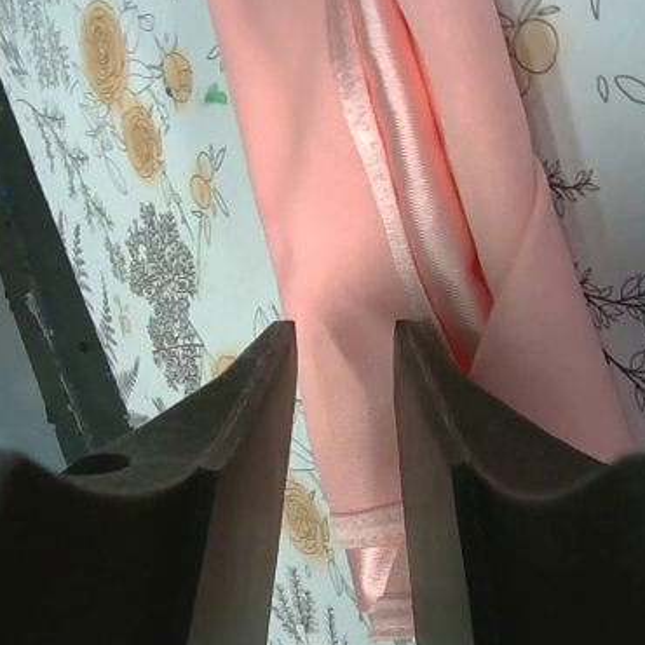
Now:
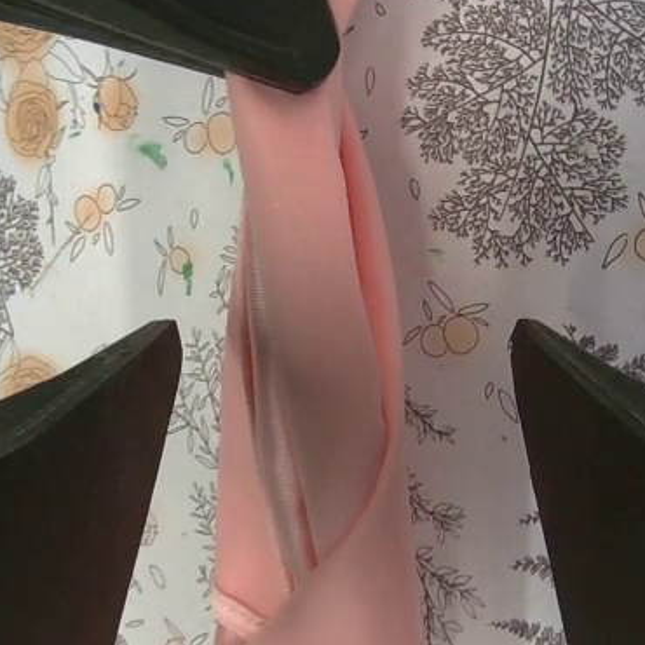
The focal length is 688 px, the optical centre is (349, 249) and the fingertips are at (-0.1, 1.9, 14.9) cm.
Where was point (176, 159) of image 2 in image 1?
[230, 85]
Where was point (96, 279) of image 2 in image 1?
[230, 248]
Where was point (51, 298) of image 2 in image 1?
[211, 291]
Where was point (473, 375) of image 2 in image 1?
[574, 84]
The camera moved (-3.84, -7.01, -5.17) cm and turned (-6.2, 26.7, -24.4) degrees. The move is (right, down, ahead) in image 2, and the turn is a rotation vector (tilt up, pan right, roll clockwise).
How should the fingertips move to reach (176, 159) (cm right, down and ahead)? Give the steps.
Match in image 1: (230, 85)
Lens distortion: small
Corrected for the turn = (230, 85) rotated by (6.2, -26.7, 24.4) degrees = (-35, -157)
Disparity in y = -157 - 159 = -316 px
Pixels from centre = -157 - 249 = -406 px
Depth = (focal length · move down - pixels from centre · move ahead) / disparity = (688 · (-7.01) - (-406) · (-5.17)) / (-316) = (-4822.88 - 2099.02) / (-316) = -6921.9 / (-316) = 21.9 cm
Right of the camera = (x - centre x) · depth / focal length = (176 - 349) · 21.9 / 688 = -5.5 cm
Down from the camera = (y - centre y) · depth / focal length = (159 - 249) · 21.9 / 688 = -2.9 cm
From the fingertips = (right, down, depth) - fingertips = (-5.5, -2.9, 21.9) - (-0.1, 1.9, 14.9) = (-5.4, -4.8, 7.0) cm
If I closed now, would that point be between the fingertips? no
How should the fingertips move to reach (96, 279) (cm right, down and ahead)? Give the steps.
Match in image 1: (230, 248)
Lens distortion: small
Corrected for the turn = (230, 248) rotated by (6.2, -26.7, 24.4) degrees = (-119, 26)
Disparity in y = 26 - 279 = -253 px
Pixels from centre = 26 - 249 = -223 px
Depth = (focal length · move down - pixels from centre · move ahead) / disparity = (688 · (-7.01) - (-223) · (-5.17)) / (-253) = (-4822.88 - 1152.91) / (-253) = -5975.79 / (-253) = 23.6 cm
Right of the camera = (x - centre x) · depth / focal length = (96 - 349) · 23.6 / 688 = -8.7 cm
Down from the camera = (y - centre y) · depth / focal length = (279 - 249) · 23.6 / 688 = 1.0 cm
From the fingertips = (right, down, depth) - fingertips = (-8.7, 1.0, 23.6) - (-0.1, 1.9, 14.9) = (-8.6, -0.9, 8.7) cm
If I closed now, would that point be between the fingertips? no
